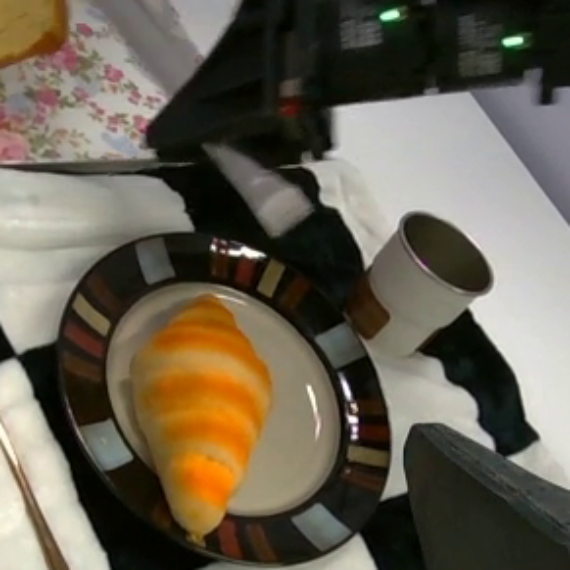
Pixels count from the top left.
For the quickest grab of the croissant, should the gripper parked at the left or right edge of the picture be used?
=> left
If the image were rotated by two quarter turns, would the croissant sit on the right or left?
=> right
